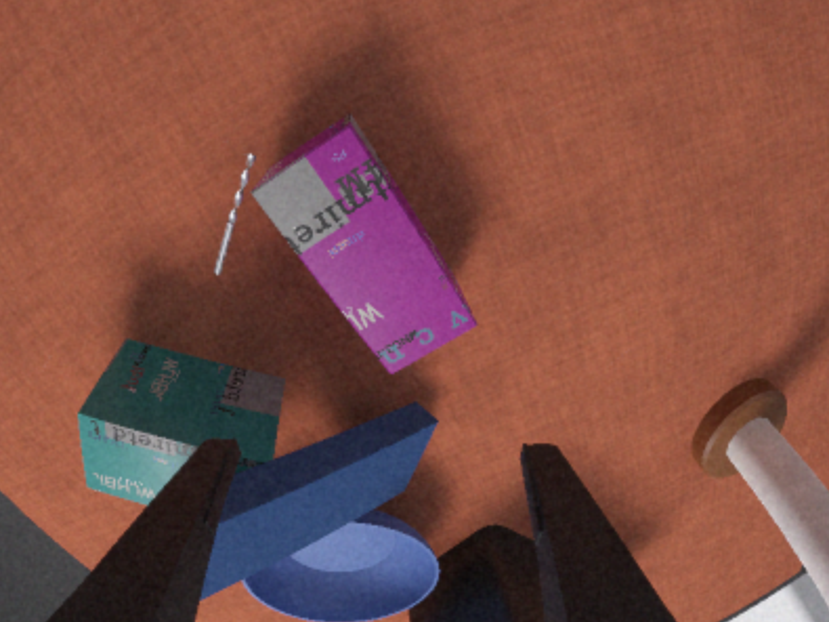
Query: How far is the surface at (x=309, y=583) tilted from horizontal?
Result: 42°
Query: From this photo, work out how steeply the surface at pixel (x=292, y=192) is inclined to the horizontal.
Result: 0°
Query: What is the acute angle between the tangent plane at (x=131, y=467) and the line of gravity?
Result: 90°
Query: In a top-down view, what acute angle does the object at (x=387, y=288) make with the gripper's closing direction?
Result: 60°
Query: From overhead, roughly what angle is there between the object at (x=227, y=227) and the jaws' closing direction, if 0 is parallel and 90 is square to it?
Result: 66°
